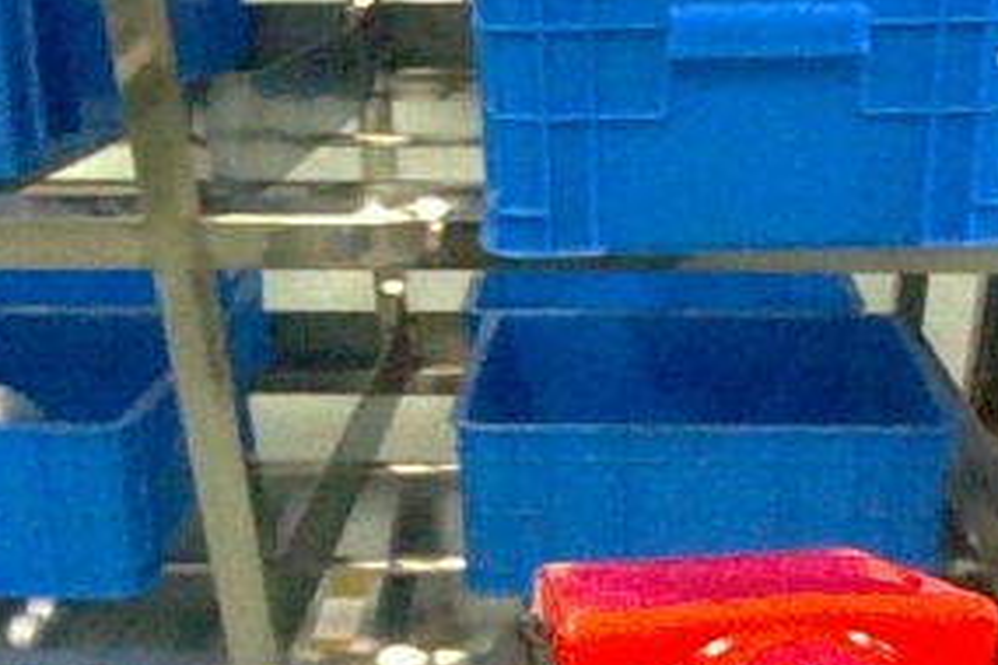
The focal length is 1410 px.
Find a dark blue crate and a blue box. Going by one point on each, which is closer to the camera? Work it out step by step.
Dark blue crate: at (618, 432), depth ~ 116.2 cm
Blue box: at (726, 64), depth ~ 76.7 cm
Comparison: 76.7 < 116.2
Closer: blue box
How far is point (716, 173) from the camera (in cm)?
79.6
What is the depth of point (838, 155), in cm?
79.6
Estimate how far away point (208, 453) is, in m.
1.017
